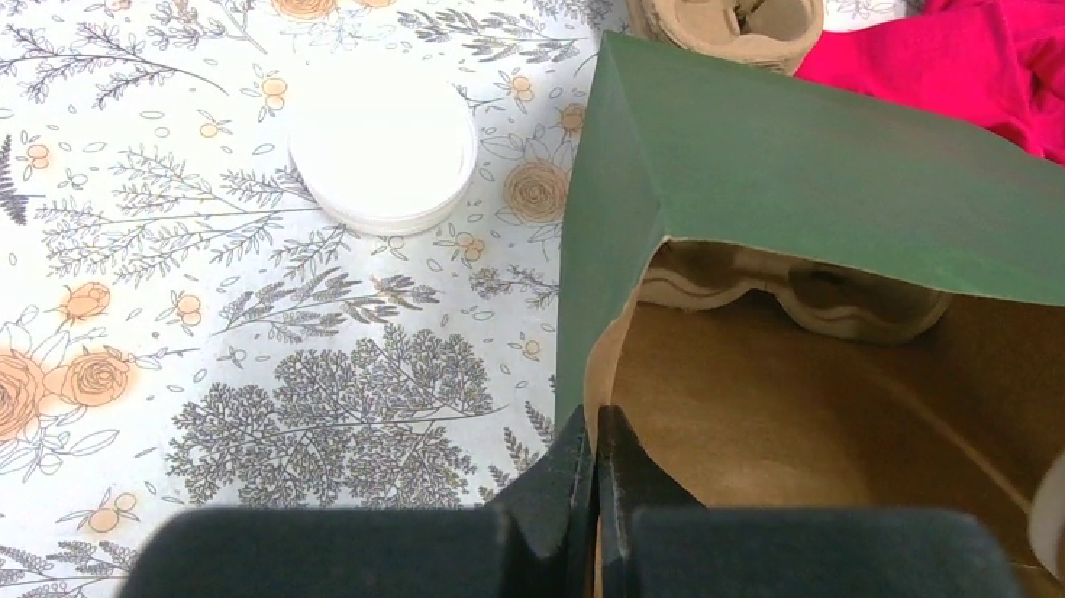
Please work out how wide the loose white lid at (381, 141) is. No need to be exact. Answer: Something like 9 centimetres.
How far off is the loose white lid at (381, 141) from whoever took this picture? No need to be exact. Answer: 32 centimetres, roughly.
